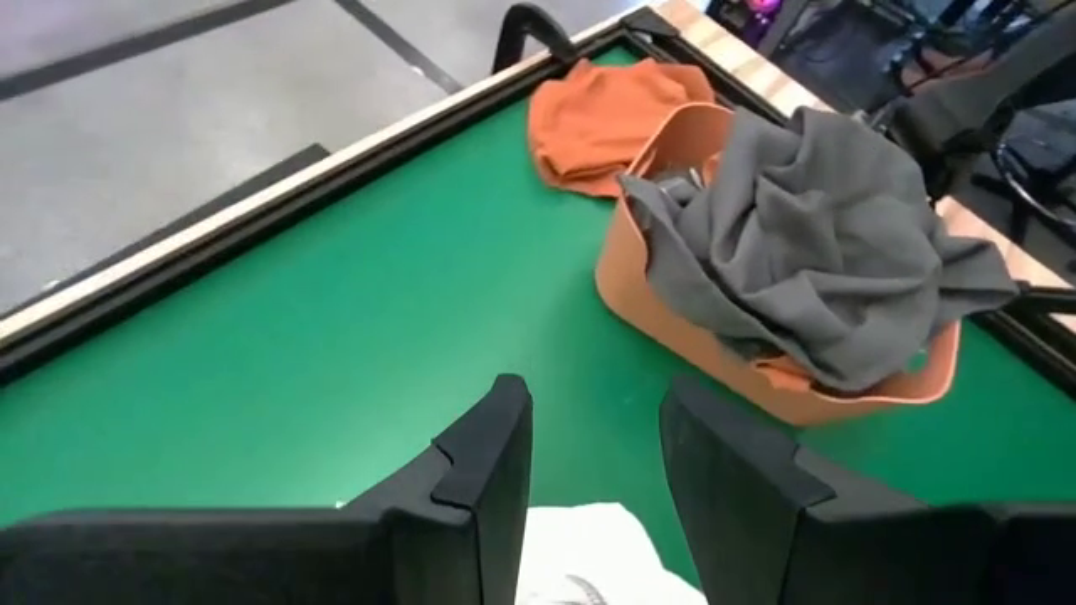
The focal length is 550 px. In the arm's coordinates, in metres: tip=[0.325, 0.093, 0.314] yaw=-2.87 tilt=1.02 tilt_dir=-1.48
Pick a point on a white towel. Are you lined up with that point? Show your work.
White towel: pixel (579, 563)
Spot straight below the gripper: below the picture
Offset right in the picture ≈ 0.064 m
Offset up in the picture ≈ 0.011 m
Picture right, in the arm's axes = (cos(yaw), sin(yaw)) = (cos(-2.87), sin(-2.87)) = (-0.963, -0.268)
Picture up, in the arm's axes = (-sin(yaw), cos(yaw)) = (0.268, -0.963)
Move = offset right × picture right + offset up × picture up = 0.064 × (-0.963, -0.268) + 0.011 × (0.268, -0.963) = (-0.059, -0.028) m
Goal = tip + move = (0.325, 0.093) + (-0.059, -0.028) = (0.266, 0.065) m
Distance to move = √((-0.059)² + (-0.028)²) = 0.065 m
Lined up (within 0.02 m)? 0.065 ≥ 0.02, so no
